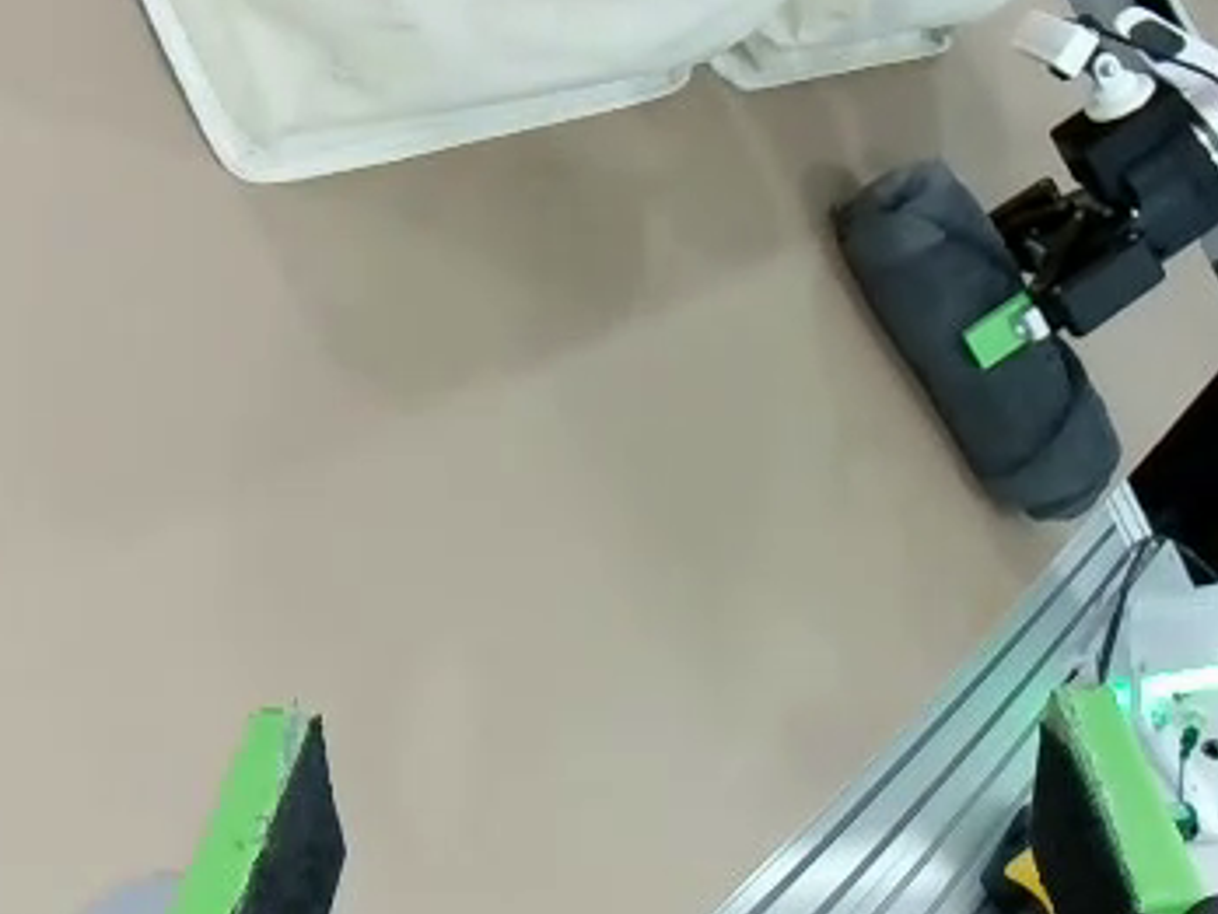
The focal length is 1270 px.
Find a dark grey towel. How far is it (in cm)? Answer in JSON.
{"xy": [929, 257], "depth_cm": 65.1}
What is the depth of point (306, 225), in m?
0.454
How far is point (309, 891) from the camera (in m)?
0.121
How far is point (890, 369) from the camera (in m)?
0.674
